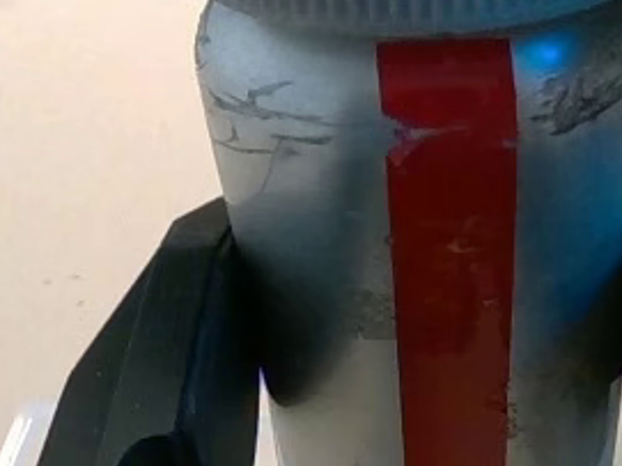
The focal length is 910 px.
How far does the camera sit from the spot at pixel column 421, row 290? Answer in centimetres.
Its depth is about 10.3 centimetres.

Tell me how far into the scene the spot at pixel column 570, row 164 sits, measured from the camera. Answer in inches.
Maybe 3.8 inches.

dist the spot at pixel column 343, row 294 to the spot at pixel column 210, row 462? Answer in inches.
Somewhere around 0.9 inches.

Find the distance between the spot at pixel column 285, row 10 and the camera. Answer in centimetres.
8.9 centimetres.

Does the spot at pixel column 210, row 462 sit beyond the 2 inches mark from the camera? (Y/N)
Y.

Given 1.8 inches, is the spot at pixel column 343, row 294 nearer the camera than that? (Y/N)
N.

